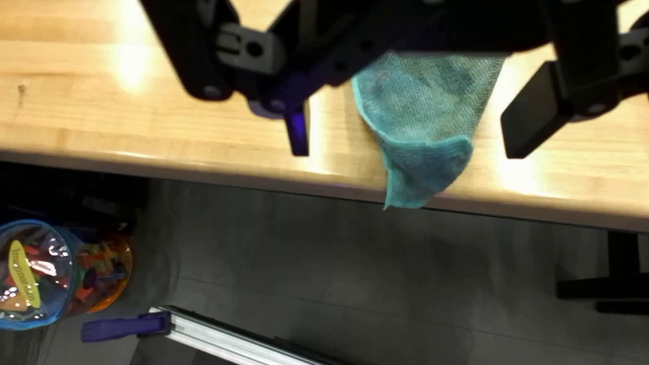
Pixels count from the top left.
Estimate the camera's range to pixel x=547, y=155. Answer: Roughly 7.7 in.
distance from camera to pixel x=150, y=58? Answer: Roughly 9.6 in.
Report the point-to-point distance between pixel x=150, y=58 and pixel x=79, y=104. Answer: Roughly 2.2 in.
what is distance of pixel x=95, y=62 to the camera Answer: Roughly 9.8 in.
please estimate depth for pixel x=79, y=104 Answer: Roughly 9.7 in.
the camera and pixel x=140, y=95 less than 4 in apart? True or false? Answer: False.
